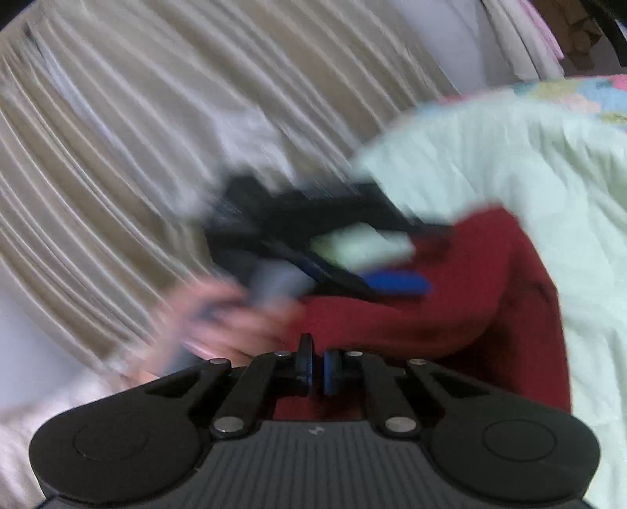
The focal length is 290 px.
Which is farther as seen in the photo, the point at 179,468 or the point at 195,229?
the point at 195,229

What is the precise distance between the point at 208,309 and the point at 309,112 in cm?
108.8

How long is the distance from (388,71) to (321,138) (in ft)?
1.698

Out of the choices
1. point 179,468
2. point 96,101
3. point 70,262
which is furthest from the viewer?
point 70,262

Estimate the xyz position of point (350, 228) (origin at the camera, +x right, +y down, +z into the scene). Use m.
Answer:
(0.022, -0.024, 0.171)

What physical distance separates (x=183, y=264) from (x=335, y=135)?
0.798 metres

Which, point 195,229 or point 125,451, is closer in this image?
point 125,451

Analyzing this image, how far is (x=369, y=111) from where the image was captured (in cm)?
115.5

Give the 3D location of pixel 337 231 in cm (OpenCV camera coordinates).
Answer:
(1.4, -2.3, 17.2)

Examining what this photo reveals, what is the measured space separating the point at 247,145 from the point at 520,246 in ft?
2.997

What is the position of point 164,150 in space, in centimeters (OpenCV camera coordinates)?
(-53.6, -42.6, 88.3)

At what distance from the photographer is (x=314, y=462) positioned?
0.045 meters

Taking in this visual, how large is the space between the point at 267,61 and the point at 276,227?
1.140 metres

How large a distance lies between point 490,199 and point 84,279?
1359 mm

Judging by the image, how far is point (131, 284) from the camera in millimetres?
1011

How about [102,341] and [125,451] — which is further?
[102,341]

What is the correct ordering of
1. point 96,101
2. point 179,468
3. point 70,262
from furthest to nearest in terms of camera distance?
point 70,262, point 96,101, point 179,468

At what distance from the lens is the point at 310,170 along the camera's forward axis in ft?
3.190

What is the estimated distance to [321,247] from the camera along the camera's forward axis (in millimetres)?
182

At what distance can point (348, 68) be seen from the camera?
41.89 inches

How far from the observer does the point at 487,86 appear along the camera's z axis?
101.6cm

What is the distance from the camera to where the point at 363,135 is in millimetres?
1173

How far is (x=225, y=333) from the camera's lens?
17.4 cm
